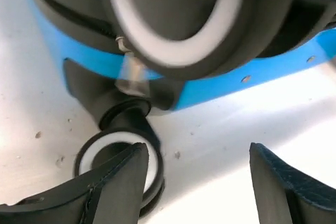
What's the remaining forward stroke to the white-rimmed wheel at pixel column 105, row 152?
I'd say 12 millimetres.
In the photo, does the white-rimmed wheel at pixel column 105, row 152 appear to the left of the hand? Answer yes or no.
yes
